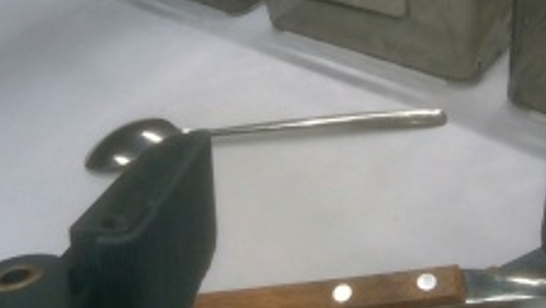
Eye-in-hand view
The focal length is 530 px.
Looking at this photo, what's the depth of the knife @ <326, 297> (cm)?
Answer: 16.9 cm.
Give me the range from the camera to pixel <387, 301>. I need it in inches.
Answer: 6.3 in.
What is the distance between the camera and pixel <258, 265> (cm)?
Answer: 21.0 cm.
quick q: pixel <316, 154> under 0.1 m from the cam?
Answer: No.
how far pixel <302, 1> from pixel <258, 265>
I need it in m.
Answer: 0.168 m.
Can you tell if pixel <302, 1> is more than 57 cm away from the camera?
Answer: No.
